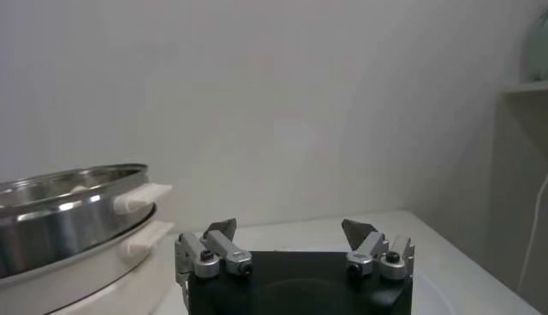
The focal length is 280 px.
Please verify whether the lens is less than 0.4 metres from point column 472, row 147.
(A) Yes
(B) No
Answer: B
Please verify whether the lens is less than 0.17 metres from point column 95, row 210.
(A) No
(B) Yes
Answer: A
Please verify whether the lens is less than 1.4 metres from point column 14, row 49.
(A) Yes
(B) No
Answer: A
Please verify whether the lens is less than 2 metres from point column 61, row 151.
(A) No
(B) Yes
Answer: B
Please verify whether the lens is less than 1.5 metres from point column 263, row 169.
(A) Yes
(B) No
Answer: A
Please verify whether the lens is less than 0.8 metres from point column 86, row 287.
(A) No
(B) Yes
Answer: B
